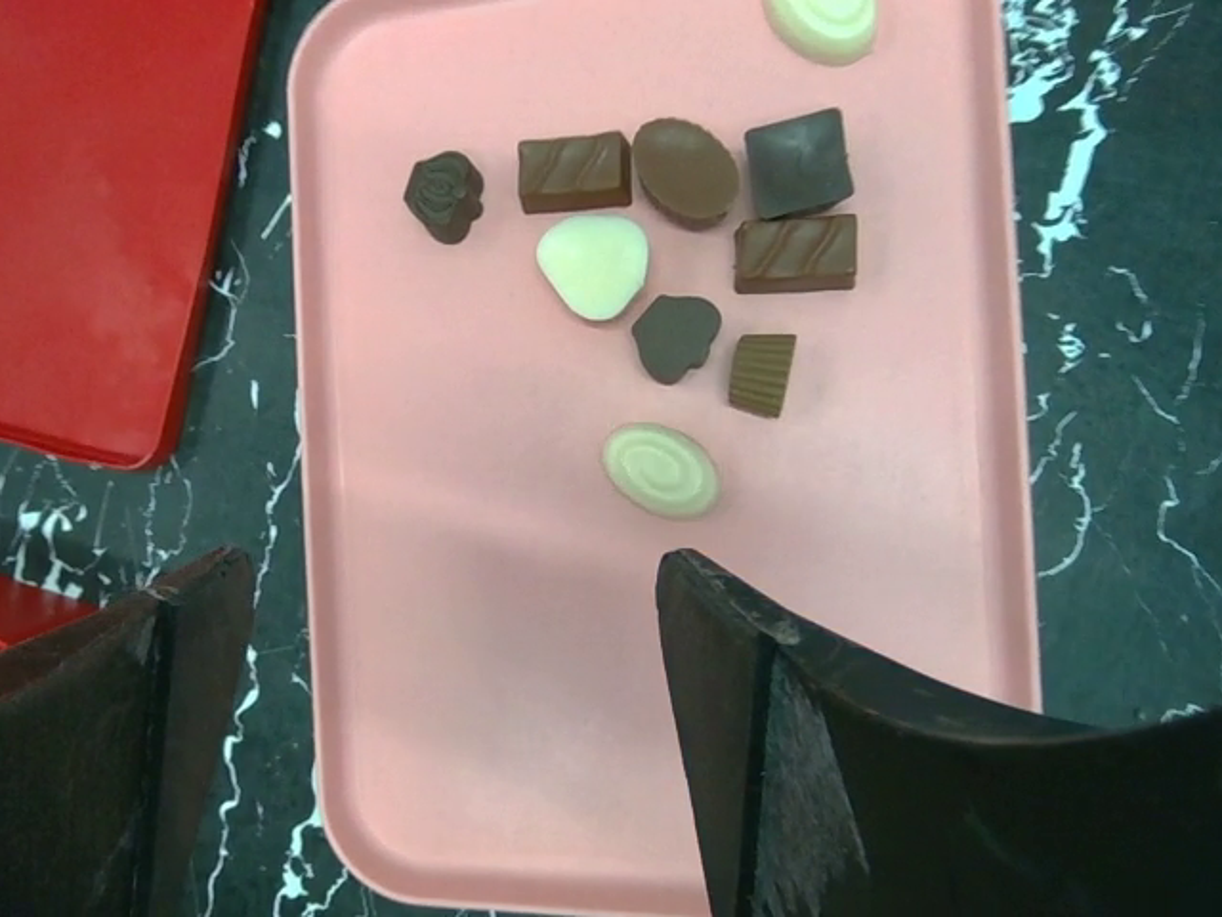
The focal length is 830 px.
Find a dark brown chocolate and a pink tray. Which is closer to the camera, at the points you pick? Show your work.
Dark brown chocolate: pixel (793, 253), depth ≈ 24.2 cm
Pink tray: pixel (501, 774), depth ≈ 27.6 cm
Compare the depths: 24.2 < 27.6
Closer to the camera: dark brown chocolate
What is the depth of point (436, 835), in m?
0.28
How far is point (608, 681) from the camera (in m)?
0.27
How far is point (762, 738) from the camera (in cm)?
9.2
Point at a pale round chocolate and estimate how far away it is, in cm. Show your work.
Location: (686, 167)
Opposite edges: (641, 127), (726, 213)
Apparent size = √((726 - 641)² + (213 - 127)²) = 121 px
Actual size ≈ 3.7 cm
Distance = focal length · actual size / apparent size = 830 · 3.7 / 121 = 25.4 cm
